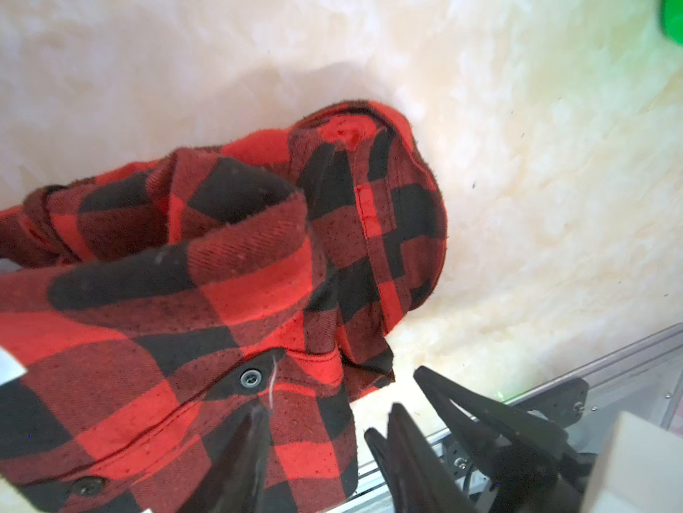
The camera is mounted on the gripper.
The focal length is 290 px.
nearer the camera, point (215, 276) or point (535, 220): point (215, 276)
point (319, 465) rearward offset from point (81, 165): 50 mm
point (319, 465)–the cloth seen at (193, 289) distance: 173 mm
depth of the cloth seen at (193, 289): 85 mm
